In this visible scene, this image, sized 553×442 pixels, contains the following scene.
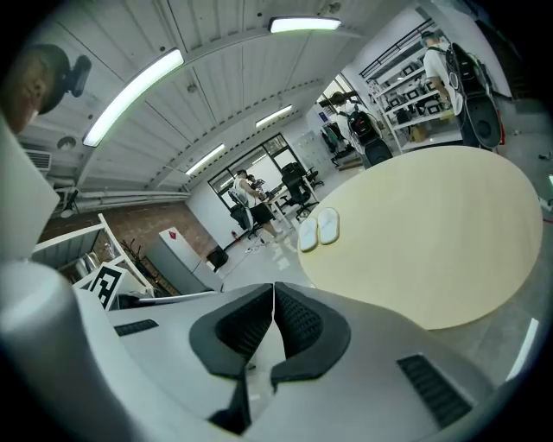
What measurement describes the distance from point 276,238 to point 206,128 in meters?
2.920

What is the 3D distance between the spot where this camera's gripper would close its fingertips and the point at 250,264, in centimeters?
264.3

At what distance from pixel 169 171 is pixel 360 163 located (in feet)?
16.952

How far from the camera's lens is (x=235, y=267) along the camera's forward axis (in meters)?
2.865

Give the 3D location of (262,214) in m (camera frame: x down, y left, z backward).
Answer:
(-0.073, 0.225, -2.654)

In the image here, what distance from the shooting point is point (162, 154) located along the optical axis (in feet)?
6.640

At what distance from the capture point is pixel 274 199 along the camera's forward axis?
8.801 feet

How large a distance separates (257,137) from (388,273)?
531.4 cm

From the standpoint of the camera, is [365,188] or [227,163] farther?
[227,163]

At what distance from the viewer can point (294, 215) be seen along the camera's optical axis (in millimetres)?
3416

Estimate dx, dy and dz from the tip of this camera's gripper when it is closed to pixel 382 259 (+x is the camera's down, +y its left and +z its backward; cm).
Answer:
(5.1, -28.0, -15.8)

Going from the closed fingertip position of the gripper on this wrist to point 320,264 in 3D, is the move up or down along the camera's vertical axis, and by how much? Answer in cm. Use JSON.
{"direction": "down", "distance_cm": 9.7}

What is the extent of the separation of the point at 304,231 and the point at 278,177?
451.0 cm

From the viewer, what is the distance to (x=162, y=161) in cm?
222.6

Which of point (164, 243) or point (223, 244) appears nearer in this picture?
point (164, 243)

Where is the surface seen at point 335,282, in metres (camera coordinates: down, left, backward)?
(0.169, -0.163, -0.303)

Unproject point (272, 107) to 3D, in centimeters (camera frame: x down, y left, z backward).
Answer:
(-330.9, 1.8, -322.8)

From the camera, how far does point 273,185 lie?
4798 millimetres

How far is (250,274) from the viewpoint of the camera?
7.190ft

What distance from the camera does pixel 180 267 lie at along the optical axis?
5.893ft

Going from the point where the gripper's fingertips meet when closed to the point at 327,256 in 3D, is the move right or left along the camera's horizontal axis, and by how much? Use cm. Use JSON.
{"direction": "right", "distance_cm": 18.5}

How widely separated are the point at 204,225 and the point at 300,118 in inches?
224.06

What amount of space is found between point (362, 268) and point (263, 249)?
262.5 cm

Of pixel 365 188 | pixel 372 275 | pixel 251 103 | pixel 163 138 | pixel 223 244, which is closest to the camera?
pixel 372 275

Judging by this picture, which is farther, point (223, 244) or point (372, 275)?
point (223, 244)

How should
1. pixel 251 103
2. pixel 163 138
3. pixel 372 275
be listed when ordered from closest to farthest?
pixel 372 275 < pixel 163 138 < pixel 251 103

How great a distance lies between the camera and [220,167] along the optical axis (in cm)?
435.3
